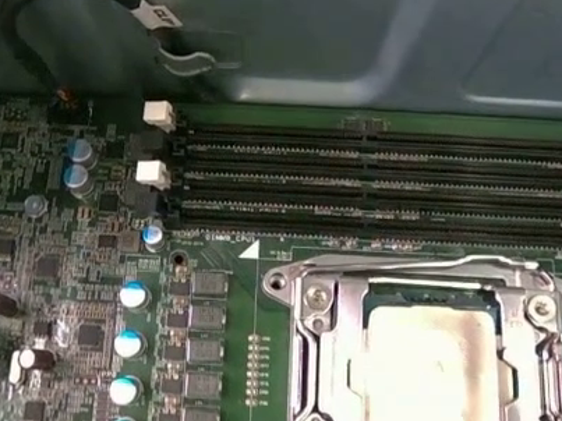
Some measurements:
Compared with the point at (243, 96), is the point at (490, 358) closer to the camera? Reply YES or NO. -> YES
How much distance lies between the metal-framed socket located at (313, 364) and the point at (4, 154), point to point (cm)? Round it. -> 12
What is the direct line distance between the point at (396, 9) and the point at (236, 29) (cm)? Round it. -> 4
How far back from the lens is the metal-framed socket located at (313, 364) (cm)? Round it. -> 17
Q: distance between the point at (243, 96) and the point at (529, 351) (cm)? Round it. -> 12
